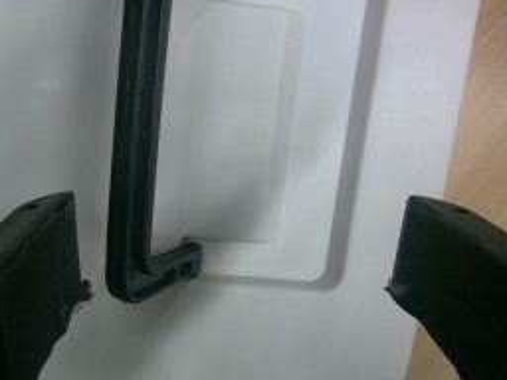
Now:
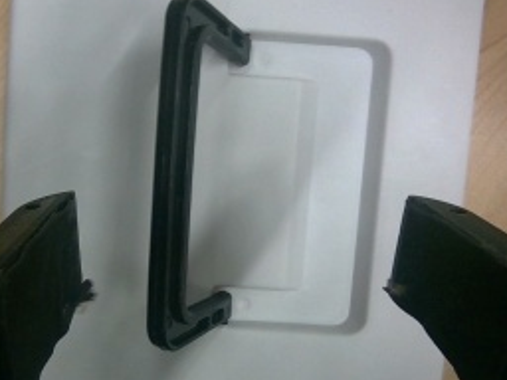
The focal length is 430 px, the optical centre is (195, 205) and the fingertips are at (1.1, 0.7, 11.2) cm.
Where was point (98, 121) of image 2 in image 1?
[54, 48]
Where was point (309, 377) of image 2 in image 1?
[281, 333]
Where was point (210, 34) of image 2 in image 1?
out of view
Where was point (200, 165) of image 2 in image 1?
[170, 104]
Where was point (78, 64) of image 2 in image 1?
out of view
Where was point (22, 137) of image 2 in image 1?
out of view
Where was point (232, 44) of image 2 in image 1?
out of view
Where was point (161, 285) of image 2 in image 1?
[122, 232]
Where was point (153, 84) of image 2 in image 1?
[117, 7]
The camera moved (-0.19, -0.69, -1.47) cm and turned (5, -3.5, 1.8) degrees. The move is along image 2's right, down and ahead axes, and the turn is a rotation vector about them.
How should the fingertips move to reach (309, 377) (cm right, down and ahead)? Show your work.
Match in image 1: (281, 333)
Lens distortion: small
Without the rotation = (281, 333) rotated by (-5, 3.5, -1.8) degrees = (317, 374)
Parallax in x = 317 - 309 = 8 px, too small to triangulate
Depth ≈ 16.9 cm
Right of the camera = (x - centre x) * depth / focal length = (309 - 195) * 16.9 / 430 = 4.5 cm
Down from the camera = (y - centre y) * depth / focal length = (377 - 205) * 16.9 / 430 = 6.8 cm
Offset = (right, down, depth) - fingertips = (4.5, 6.8, 16.9) - (1.1, 0.7, 11.2) = (3.4, 6.1, 5.7) cm
Between the fingers? no
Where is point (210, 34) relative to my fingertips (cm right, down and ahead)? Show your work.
Match in image 1: out of view, so can't triangulate
Depth ≈ 13.4 cm
Right of the camera = (x - centre x) * depth / focal length = (210 - 195) * 13.4 / 430 = 0.5 cm
Down from the camera = (y - centre y) * depth / focal length = (34 - 205) * 13.4 / 430 = -5.3 cm
Offset = (right, down, depth) - fingertips = (0.5, -5.3, 13.4) - (1.1, 0.7, 11.2) = (-0.6, -6.0, 2.2) cm
Between the fingers? no
